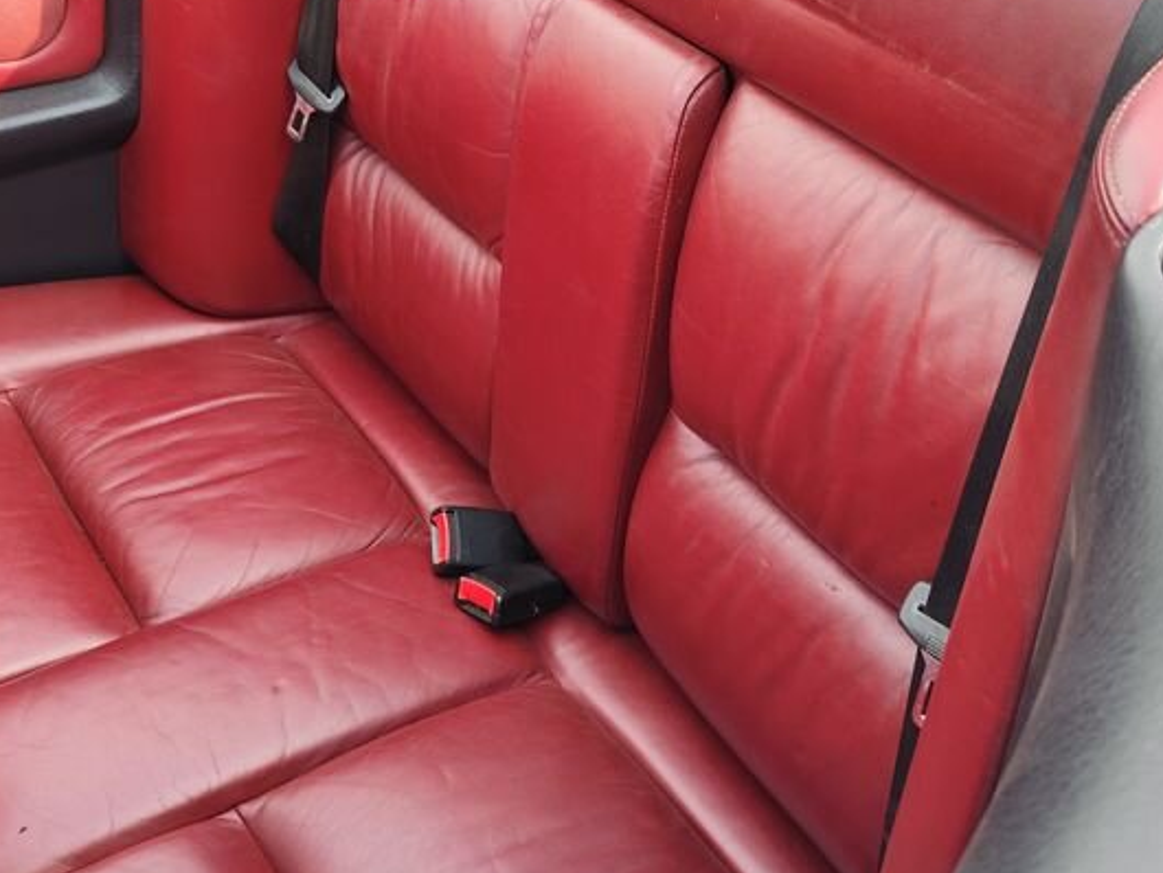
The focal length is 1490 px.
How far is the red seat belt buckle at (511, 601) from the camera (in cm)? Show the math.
Edges: (457, 606), (566, 587)
Real span: about 8.5 cm
Apparent span = sqrt((566 - 457)^2 + (606 - 587)^2) = 111 px
Depth = focal length * real span / apparent span = 1490 * 8.5 / 111 = 114.1 cm
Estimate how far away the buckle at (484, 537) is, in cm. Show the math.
Edges: (429, 547), (535, 548)
Real span: about 8.4 cm
Apparent span = sqrt((535 - 429)^2 + (548 - 547)^2) = 106 px
Depth = focal length * real span / apparent span = 1490 * 8.4 / 106 = 118.1 cm
